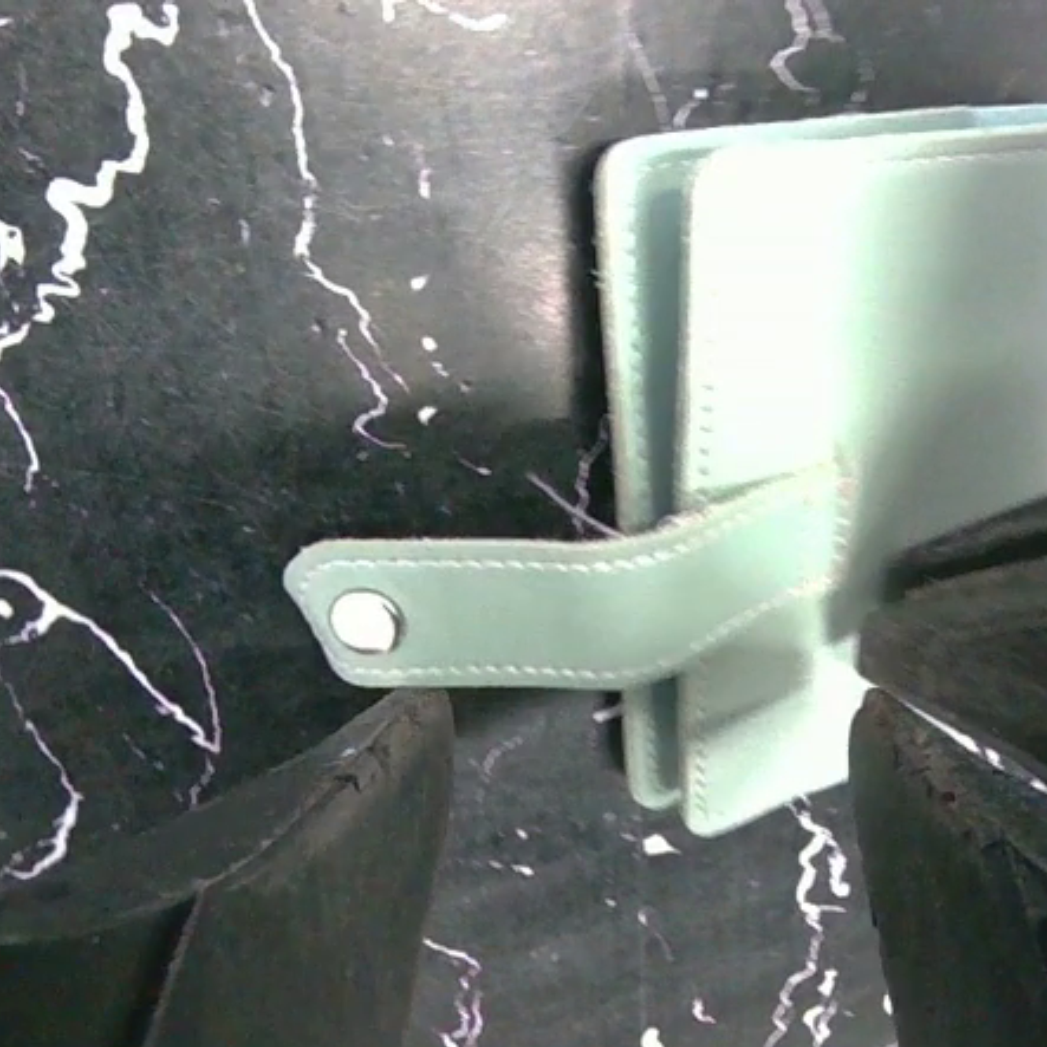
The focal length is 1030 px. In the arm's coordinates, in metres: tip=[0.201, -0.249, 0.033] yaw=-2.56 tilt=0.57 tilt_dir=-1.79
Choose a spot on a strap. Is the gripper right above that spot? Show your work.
Strap: at (509, 613)
Going straight down, the gripper lands at: (636, 686)
Error right in the image ≈ -0.019 m
Error up in the image ≈ 0.020 m
Image right, in the arm's axes = (cos(yaw), sin(yaw)) = (cos(-2.56), sin(-2.56)) = (-0.836, -0.549)
Image up, in the arm's axes = (-sin(yaw), cos(yaw)) = (0.549, -0.836)
Move = error right × image right + error up × image up = -0.019 × (-0.836, -0.549) + 0.020 × (0.549, -0.836) = (0.027, -0.006) m
New position = tip + move = (0.201, -0.249) + (0.027, -0.006) = (0.228, -0.255) m
Length of the move = √(0.027² + (-0.006)²) = 0.028 m
Lined up (within 0.02 m)? 0.028 ≥ 0.02, so no
